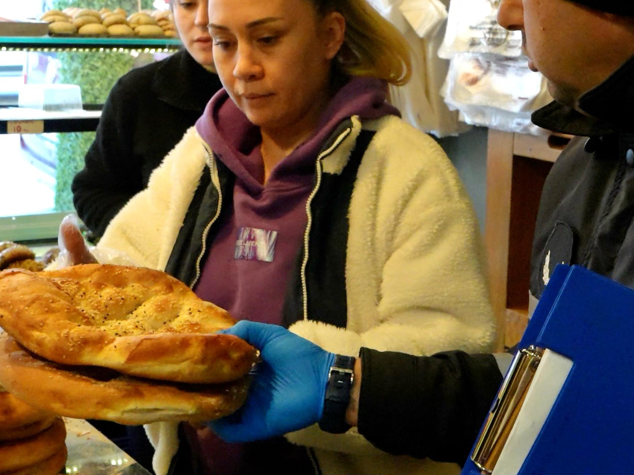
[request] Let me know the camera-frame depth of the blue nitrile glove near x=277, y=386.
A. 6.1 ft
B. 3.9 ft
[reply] A
